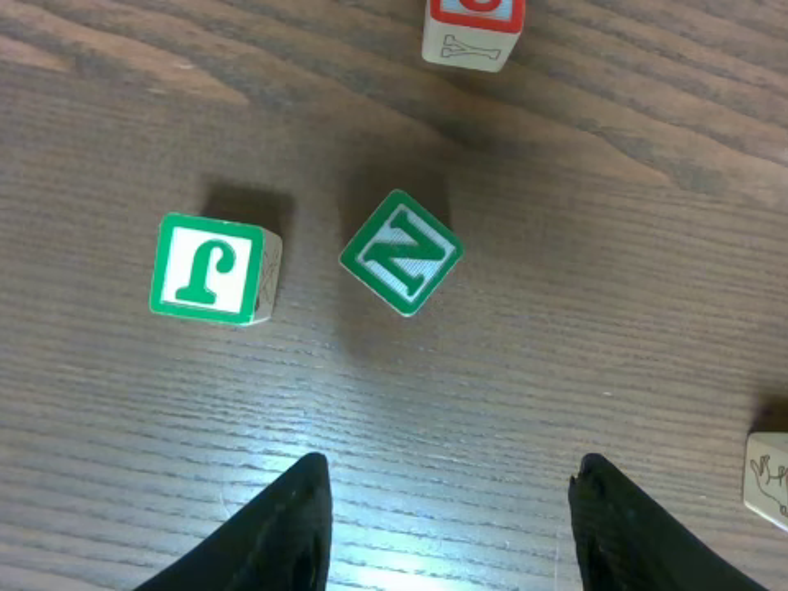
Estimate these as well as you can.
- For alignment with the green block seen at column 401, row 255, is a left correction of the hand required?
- yes
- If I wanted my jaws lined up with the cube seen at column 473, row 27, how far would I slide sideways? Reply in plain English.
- 0.9 centimeters to the right to line up with the cube seen at column 473, row 27.
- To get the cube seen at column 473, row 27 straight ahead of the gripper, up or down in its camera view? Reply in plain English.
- It has to go up to point at the cube seen at column 473, row 27.
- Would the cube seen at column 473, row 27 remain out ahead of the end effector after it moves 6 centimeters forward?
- yes
